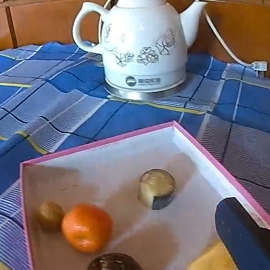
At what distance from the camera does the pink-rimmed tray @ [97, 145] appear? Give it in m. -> 0.300
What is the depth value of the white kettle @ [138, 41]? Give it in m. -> 0.393
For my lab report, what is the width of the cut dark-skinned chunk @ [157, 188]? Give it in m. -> 0.035
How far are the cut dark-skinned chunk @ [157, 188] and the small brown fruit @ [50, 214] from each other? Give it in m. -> 0.101
